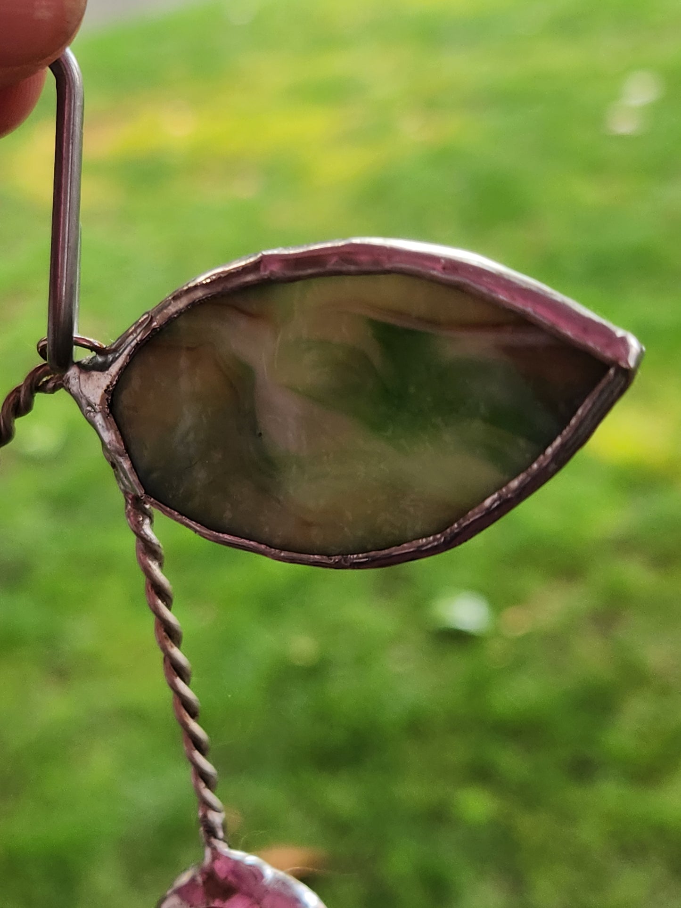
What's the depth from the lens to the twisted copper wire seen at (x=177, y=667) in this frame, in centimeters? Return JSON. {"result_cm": 13.2}
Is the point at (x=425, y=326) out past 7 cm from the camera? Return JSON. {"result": true}
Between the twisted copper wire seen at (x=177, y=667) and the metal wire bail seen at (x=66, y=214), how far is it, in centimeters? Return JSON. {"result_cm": 4.3}
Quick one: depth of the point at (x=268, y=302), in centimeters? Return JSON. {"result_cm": 11.7}
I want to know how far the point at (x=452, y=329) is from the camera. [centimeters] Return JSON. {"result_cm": 11.1}
